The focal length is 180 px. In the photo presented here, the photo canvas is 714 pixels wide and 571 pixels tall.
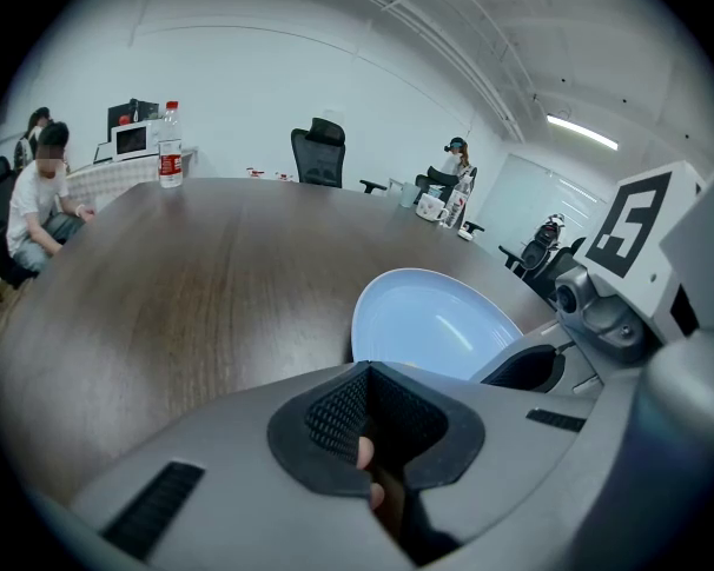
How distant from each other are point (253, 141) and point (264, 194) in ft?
7.355

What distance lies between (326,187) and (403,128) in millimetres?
2855

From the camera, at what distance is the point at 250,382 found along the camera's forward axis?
12.0 cm

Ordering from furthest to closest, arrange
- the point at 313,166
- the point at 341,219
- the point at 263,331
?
the point at 313,166
the point at 341,219
the point at 263,331

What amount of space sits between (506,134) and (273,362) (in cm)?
642.3

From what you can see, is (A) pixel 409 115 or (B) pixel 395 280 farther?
(A) pixel 409 115

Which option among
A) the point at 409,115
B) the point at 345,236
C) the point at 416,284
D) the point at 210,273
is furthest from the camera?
the point at 409,115

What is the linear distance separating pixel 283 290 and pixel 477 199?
520.4cm

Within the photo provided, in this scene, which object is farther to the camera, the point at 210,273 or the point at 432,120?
the point at 432,120

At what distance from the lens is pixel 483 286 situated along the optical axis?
1.183ft

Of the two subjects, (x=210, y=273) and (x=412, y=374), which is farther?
(x=210, y=273)

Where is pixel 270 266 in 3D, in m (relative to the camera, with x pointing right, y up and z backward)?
(-0.115, 0.024, -0.223)

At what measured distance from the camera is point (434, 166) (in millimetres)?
2851

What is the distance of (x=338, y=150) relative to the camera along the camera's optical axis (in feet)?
4.620

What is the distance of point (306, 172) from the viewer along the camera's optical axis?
4.158 feet

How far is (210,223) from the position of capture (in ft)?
0.843

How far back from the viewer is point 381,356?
0.160m

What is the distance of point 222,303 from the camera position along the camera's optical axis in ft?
0.530

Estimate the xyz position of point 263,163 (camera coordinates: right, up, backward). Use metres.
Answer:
(-1.232, 1.568, -1.879)

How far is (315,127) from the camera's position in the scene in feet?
3.561

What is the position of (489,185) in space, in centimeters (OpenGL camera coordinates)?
(350.1, 263.8, -361.9)

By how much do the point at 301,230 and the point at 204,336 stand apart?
24.4 centimetres

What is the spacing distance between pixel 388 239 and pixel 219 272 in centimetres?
33.2
